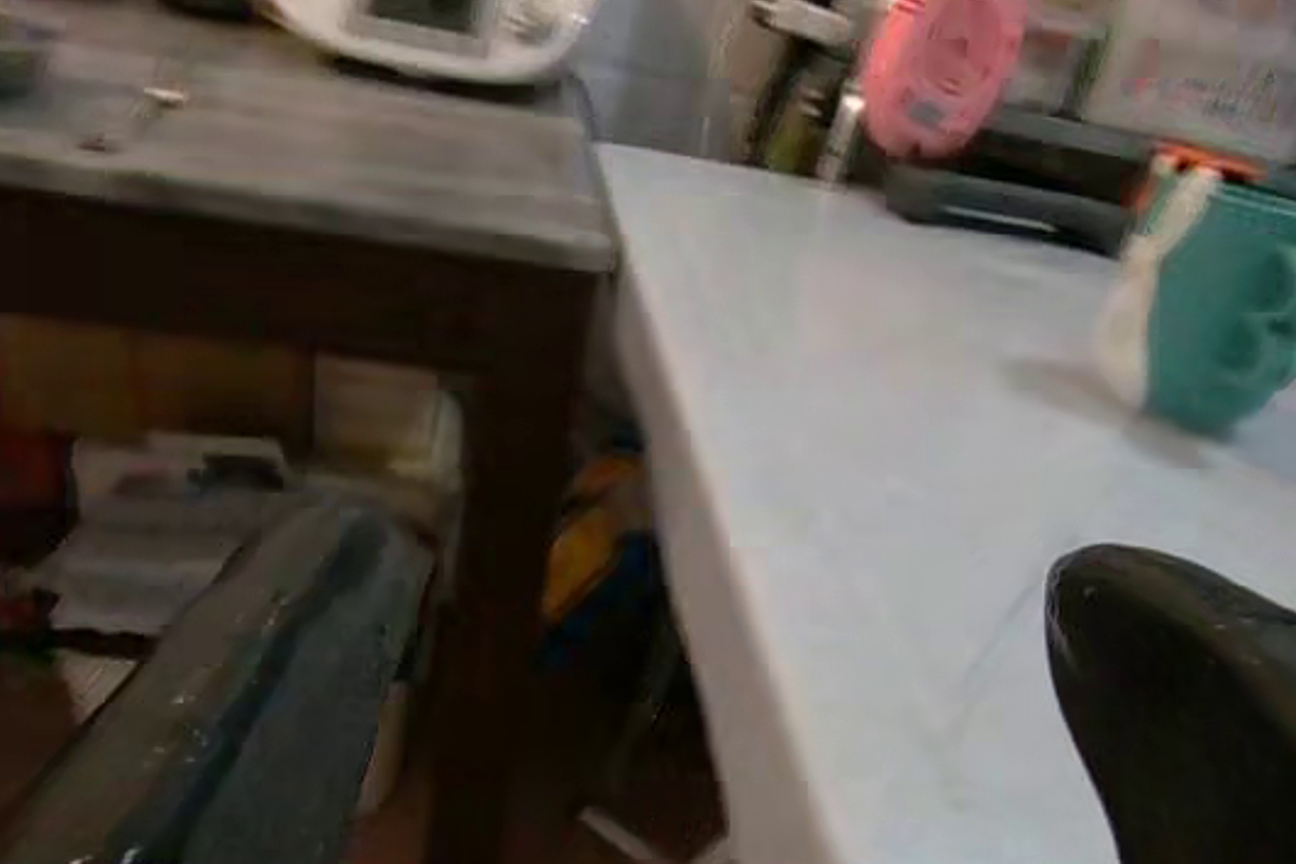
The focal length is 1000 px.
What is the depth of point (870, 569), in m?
0.272
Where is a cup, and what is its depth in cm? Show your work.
Position in the image: (1238, 298)
Edges: (1160, 418), (1272, 193)
Size in pixels = √((1272 - 1160)² + (418 - 193)²) = 251 px
Real size ≈ 9.5 cm
Depth = focal length · real size / size in pixels = 1000 · 9.5 / 251 = 37.8 cm
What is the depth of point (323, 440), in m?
1.101
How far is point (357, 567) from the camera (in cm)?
8.8
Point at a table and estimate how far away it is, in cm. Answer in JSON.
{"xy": [899, 486], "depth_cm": 32.5}
